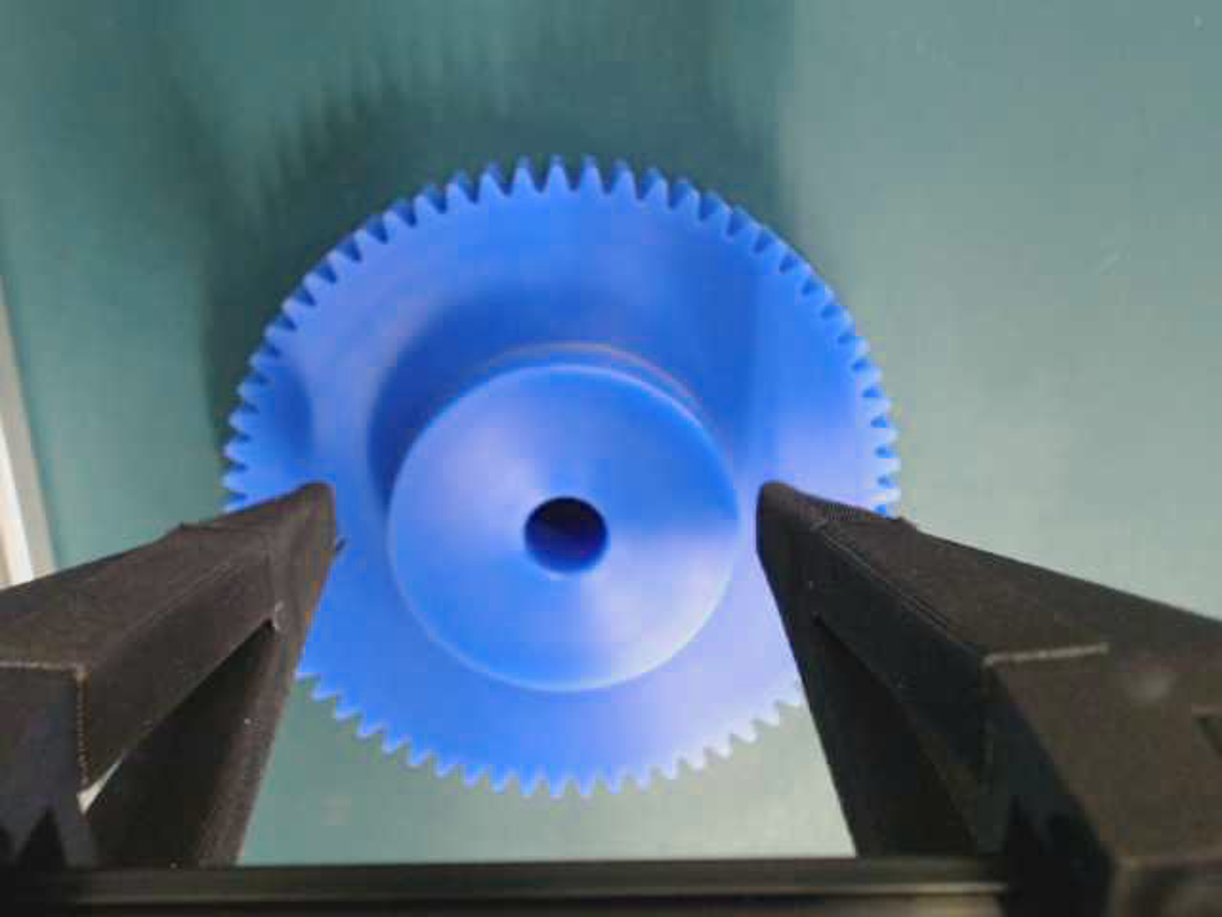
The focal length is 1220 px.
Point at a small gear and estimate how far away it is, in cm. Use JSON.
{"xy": [545, 381], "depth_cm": 17.4}
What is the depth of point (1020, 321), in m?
0.197
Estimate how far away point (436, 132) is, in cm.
18.5
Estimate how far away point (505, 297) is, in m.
0.179
